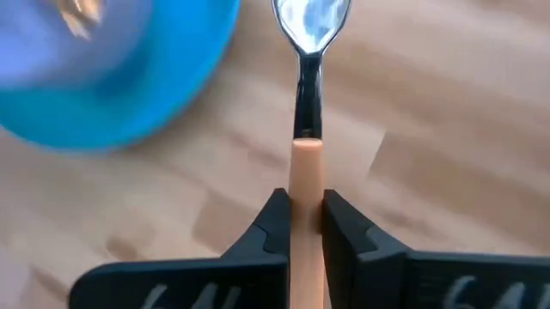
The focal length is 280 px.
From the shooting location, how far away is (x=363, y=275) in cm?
6.1

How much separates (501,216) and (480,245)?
0.023 metres

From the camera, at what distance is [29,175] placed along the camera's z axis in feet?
0.821

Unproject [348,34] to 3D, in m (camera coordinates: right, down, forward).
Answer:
(0.051, -0.090, 0.207)

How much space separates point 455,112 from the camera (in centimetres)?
19.0

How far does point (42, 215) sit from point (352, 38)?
30.3 centimetres

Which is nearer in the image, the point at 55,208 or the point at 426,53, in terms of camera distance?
the point at 426,53

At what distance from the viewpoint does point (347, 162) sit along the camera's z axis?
7.93 inches

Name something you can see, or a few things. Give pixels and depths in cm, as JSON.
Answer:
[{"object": "orange handle", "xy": [305, 193], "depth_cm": 9.7}]

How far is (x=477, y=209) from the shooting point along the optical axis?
0.184m

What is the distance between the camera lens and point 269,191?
21.0 centimetres

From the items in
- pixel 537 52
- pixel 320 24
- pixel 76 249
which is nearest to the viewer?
pixel 320 24

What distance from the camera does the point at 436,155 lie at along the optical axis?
19.1cm

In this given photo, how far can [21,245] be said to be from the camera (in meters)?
0.247

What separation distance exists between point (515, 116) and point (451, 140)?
0.042m

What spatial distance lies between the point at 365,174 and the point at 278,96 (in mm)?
87

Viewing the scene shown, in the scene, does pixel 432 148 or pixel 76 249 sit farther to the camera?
pixel 76 249

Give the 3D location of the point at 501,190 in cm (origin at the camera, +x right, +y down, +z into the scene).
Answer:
(14.6, 2.4, 18.2)
